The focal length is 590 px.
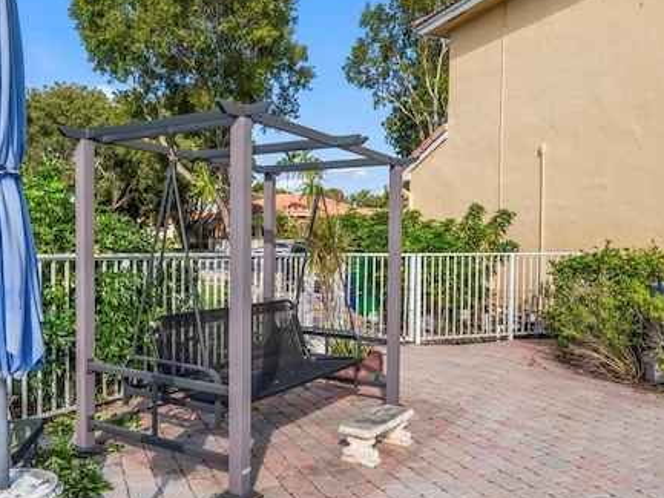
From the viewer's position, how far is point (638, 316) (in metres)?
7.06

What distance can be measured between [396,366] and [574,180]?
23.2 feet

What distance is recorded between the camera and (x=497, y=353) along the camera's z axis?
859 cm

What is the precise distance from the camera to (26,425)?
3.15 m

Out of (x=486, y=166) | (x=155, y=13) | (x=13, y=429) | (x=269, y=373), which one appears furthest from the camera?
(x=155, y=13)

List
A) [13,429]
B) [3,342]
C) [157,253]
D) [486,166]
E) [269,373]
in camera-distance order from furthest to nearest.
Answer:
1. [486,166]
2. [157,253]
3. [269,373]
4. [13,429]
5. [3,342]

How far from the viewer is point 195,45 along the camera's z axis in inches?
757

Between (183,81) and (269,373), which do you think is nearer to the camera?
(269,373)

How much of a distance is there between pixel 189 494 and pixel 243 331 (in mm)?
1081

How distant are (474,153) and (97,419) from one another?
10.2 m

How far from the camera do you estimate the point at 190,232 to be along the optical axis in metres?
31.1

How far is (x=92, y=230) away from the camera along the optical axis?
427cm

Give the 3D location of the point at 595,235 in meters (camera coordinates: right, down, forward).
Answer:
(4.48, -0.23, 10.51)

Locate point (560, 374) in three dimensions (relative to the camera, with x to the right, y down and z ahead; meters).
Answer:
(2.72, 1.51, 7.31)

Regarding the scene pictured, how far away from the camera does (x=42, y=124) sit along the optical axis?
29.0 metres

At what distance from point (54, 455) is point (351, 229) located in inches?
433

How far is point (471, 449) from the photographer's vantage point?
456cm

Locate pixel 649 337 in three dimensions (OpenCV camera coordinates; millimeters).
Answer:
(3534, 997, 6911)

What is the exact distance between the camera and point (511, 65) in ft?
40.0

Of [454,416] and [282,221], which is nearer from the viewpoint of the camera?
[454,416]

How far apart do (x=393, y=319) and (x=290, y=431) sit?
1.33 meters

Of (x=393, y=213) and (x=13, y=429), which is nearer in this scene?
(x=13, y=429)

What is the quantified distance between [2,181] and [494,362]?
7028 millimetres
